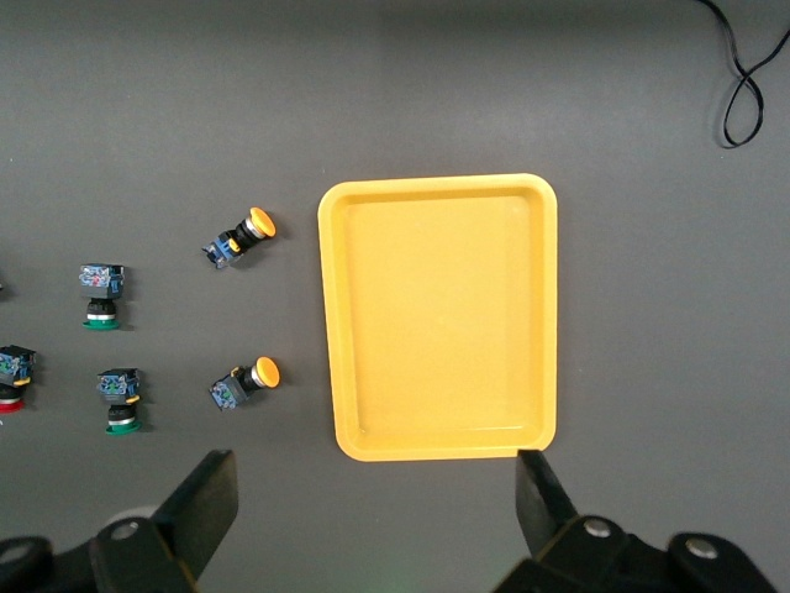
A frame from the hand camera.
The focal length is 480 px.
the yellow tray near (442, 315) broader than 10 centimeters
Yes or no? yes
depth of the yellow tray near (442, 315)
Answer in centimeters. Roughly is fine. ~58 centimeters
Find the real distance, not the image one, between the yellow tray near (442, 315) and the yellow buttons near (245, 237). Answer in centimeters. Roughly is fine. ~25 centimeters
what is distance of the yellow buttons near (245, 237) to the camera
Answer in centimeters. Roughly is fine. ~55 centimeters
